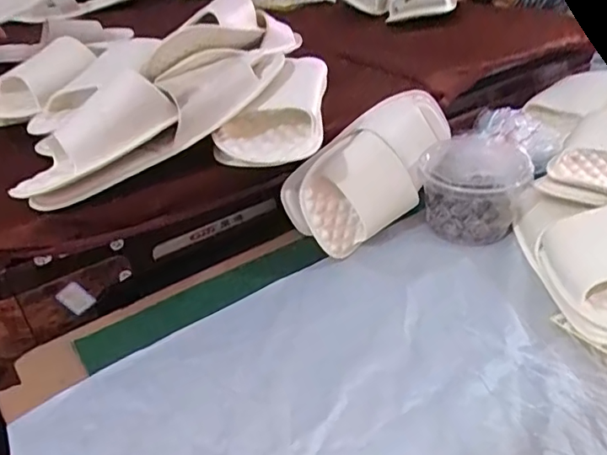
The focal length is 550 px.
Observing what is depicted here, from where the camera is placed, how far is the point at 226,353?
46.2 centimetres

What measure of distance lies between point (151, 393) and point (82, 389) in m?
0.06

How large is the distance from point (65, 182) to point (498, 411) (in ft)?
1.24

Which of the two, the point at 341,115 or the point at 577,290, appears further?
the point at 341,115

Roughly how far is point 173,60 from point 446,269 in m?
0.34

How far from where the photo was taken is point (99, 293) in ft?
1.71

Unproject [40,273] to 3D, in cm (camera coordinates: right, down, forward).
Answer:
(-22.9, 4.0, 47.7)

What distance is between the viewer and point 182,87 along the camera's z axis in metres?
0.47

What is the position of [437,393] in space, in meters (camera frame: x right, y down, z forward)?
(0.104, 0.128, 0.422)

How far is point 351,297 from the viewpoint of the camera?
0.52 m

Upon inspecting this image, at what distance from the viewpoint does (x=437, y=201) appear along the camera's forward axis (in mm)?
591

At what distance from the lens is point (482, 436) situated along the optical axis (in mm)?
386

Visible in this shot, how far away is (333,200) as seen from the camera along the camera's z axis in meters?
0.57

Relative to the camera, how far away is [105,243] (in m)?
0.49

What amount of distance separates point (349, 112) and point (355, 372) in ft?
0.98

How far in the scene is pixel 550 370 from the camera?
42.8cm

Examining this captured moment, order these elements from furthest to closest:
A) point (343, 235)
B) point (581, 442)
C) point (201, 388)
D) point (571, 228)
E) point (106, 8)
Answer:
point (106, 8) → point (343, 235) → point (571, 228) → point (201, 388) → point (581, 442)

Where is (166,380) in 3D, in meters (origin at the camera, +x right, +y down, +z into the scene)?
(-0.111, 0.124, 0.444)

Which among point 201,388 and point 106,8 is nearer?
point 201,388

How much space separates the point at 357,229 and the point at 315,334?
138mm

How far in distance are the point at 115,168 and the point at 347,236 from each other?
0.24m

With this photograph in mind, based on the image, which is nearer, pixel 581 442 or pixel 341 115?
pixel 581 442

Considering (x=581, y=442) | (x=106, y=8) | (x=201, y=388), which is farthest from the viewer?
(x=106, y=8)
